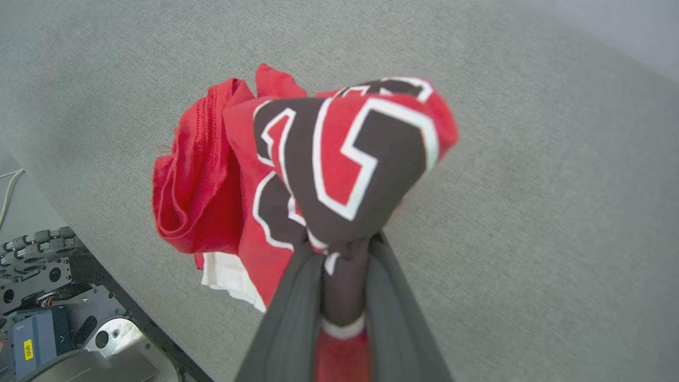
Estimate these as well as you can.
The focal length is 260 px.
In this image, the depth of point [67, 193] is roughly 10 inches.
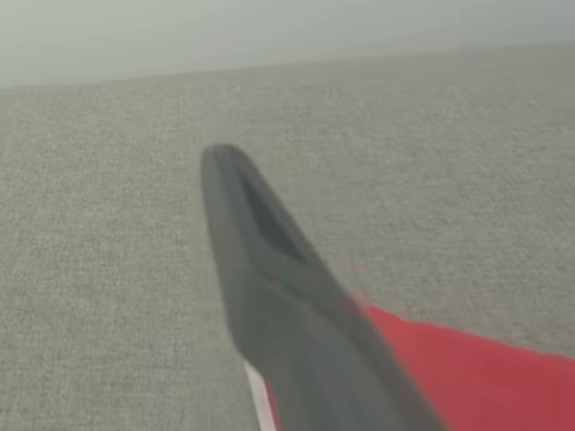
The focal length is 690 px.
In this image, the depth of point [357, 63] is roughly 18 inches.
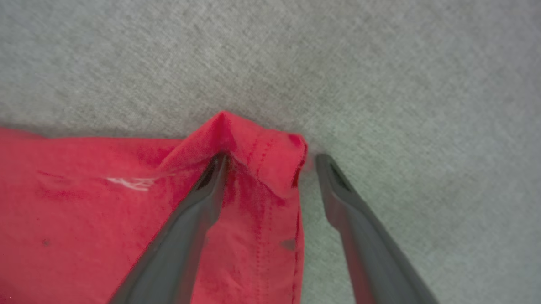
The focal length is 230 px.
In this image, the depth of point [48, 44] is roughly 3 inches.
